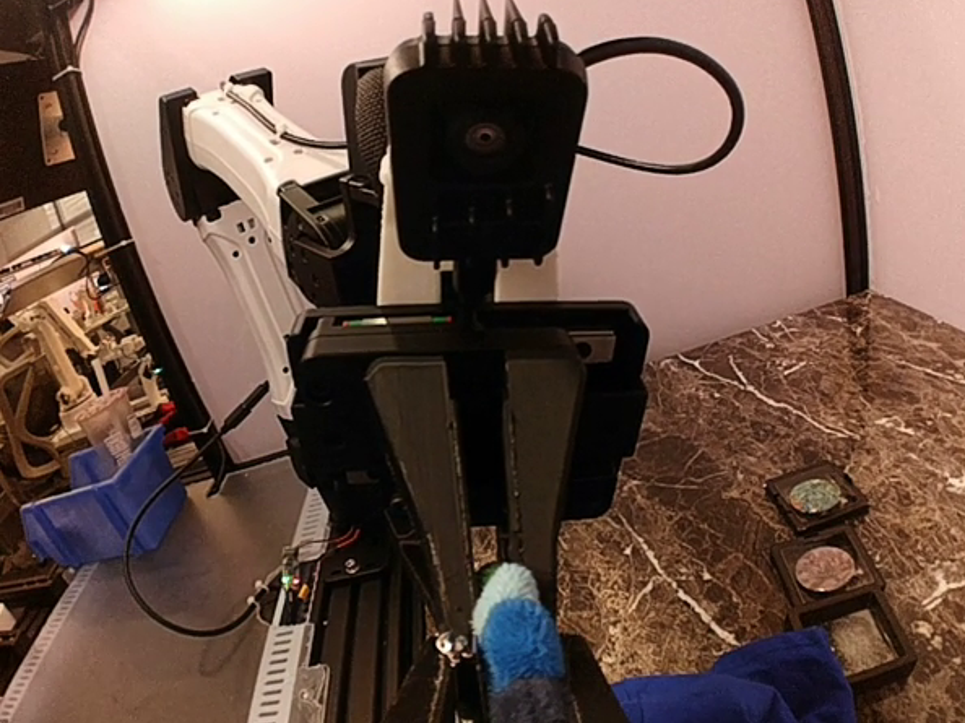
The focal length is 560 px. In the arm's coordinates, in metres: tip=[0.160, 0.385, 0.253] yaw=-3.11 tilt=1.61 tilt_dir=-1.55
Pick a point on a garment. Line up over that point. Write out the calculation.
Garment: pixel (770, 704)
Spot straight below the gripper: (507, 658)
Gap right in the image ≈ 0.096 m
Gap up in the image ≈ 0.080 m, ignoring height (the point only appears below the landing spot because of the viewpoint)
Image right, in the arm's axes = (cos(yaw), sin(yaw)) = (cos(-3.11), sin(-3.11)) = (-1.000, -0.032)
Image up, in the arm's axes = (-sin(yaw), cos(yaw)) = (0.032, -1.000)
Move = gap right × image right + gap up × image up = 0.096 × (-1.000, -0.032) + 0.080 × (0.032, -1.000) = (-0.093, -0.083) m
New position = tip + move = (0.160, 0.385) + (-0.093, -0.083) = (0.067, 0.302) m
Length of the move = √((-0.093)² + (-0.083)²) = 0.125 m
Lined up already (within 0.02 m)? 0.125 ≥ 0.02, so no
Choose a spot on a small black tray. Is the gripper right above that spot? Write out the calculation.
Small black tray: pixel (806, 522)
Spot straight below the gripper: (507, 658)
Gap right in the image ≈ 0.190 m
Gap up in the image ≈ 0.242 m
Image right, in the arm's axes = (cos(yaw), sin(yaw)) = (cos(-3.11), sin(-3.11)) = (-1.000, -0.032)
Image up, in the arm's axes = (-sin(yaw), cos(yaw)) = (0.032, -1.000)
Move = gap right × image right + gap up × image up = 0.190 × (-1.000, -0.032) + 0.242 × (0.032, -1.000) = (-0.182, -0.248) m
New position = tip + move = (0.160, 0.385) + (-0.182, -0.248) = (-0.022, 0.137) m
Length of the move = √((-0.182)² + (-0.248)²) = 0.308 m
Lined up (within 0.02 m)? 0.308 ≥ 0.02, so no
